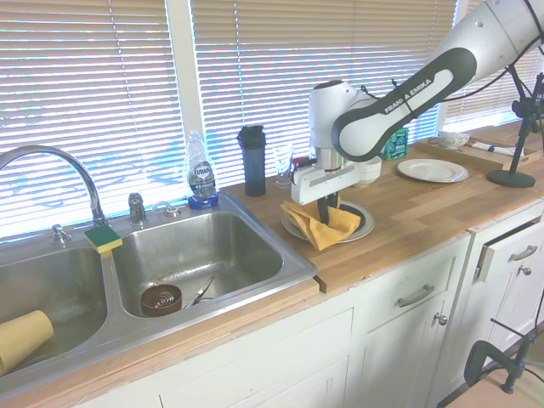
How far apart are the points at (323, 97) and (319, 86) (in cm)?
3.2
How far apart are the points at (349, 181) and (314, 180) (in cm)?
11.6
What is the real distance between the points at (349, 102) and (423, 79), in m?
0.171
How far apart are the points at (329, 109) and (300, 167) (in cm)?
14.0
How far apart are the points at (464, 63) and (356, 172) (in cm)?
35.7
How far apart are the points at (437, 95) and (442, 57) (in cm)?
5.8
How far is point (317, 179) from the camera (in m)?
0.783
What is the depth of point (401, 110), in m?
0.580
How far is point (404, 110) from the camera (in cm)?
57.9
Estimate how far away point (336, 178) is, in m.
0.814
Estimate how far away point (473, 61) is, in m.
0.534
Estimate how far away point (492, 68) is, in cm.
55.2
